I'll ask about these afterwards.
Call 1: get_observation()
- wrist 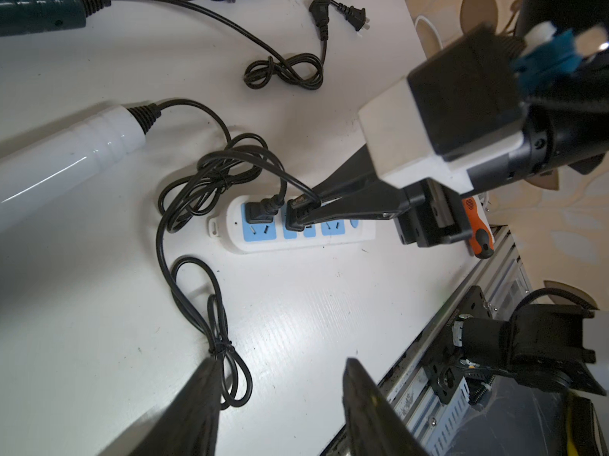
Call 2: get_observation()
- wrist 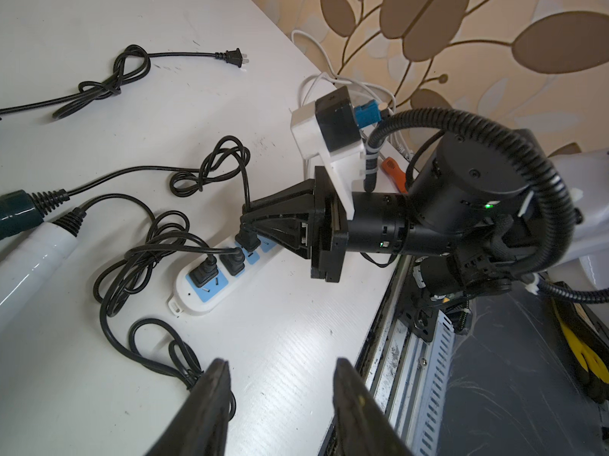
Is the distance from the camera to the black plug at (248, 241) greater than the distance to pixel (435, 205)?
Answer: Yes
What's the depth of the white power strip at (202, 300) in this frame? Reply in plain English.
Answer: The white power strip at (202, 300) appears at a camera distance of 10.3in.
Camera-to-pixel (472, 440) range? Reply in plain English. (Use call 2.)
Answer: From where the picture was taken, pixel (472, 440) is about 15.1in away.
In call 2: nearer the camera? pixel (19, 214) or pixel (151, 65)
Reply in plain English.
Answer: Comparing pixel (19, 214) and pixel (151, 65), the smaller distance from the camera belongs to pixel (19, 214).
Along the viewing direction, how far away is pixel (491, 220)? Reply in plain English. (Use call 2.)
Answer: The camera is separated from pixel (491, 220) by 9.0in.
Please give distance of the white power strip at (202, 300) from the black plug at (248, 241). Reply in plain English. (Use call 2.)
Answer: The real-world distance between the white power strip at (202, 300) and the black plug at (248, 241) is approximately 3.0in.
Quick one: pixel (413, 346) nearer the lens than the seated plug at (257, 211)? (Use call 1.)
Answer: No
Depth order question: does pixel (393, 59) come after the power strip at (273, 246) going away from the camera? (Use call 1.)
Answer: Yes
